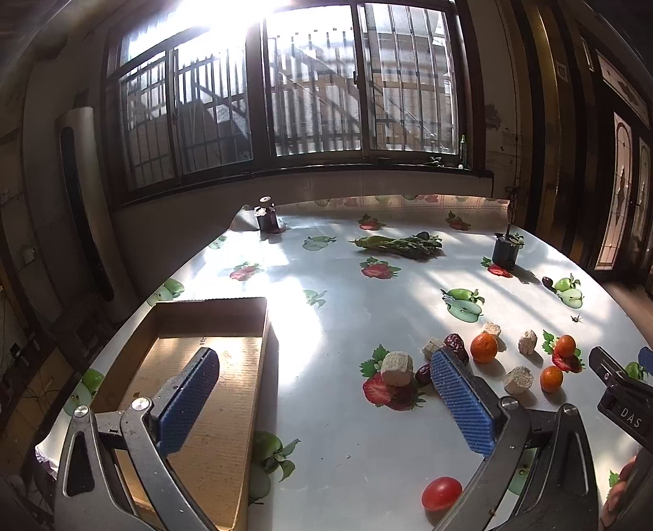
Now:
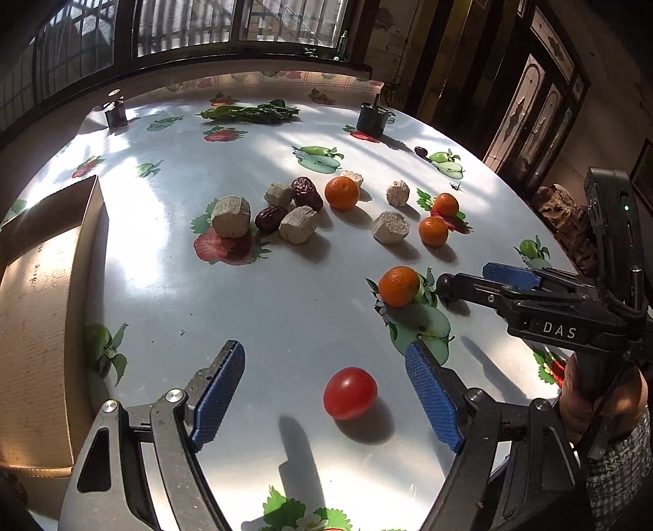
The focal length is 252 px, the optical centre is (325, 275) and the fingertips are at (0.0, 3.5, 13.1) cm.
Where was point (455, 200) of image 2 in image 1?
[573, 341]
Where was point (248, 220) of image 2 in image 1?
[411, 375]
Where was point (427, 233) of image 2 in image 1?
[546, 382]
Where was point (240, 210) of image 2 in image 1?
[406, 369]
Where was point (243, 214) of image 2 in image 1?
[409, 371]
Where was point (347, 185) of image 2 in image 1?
[489, 342]
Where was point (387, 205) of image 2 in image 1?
[518, 354]
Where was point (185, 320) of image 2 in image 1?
[352, 448]
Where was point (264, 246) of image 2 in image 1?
[421, 395]
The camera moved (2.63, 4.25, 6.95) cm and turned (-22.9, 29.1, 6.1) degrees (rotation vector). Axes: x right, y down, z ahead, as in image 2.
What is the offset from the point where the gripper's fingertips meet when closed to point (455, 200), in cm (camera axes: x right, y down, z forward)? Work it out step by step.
In image 1: (573, 341)
Lens distortion: too large to triangulate
Estimated depth ~ 28.5 cm
Right of the camera ~ 16.9 cm
Down from the camera ~ -9.7 cm
From the fingertips = (right, down, depth) - fingertips = (16.9, -9.7, 28.5) - (0.0, 3.5, 13.1) = (16.9, -13.2, 15.4) cm
Is that point where the fingertips would close? no
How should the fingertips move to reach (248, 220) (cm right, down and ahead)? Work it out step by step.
In image 1: (411, 375)
Lens distortion: too large to triangulate
Estimated depth ~ 19.9 cm
Right of the camera ~ -6.4 cm
Down from the camera ~ -4.6 cm
From the fingertips = (right, down, depth) - fingertips = (-6.4, -4.6, 19.9) - (0.0, 3.5, 13.1) = (-6.4, -8.1, 6.8) cm
Is that point where the fingertips would close? no
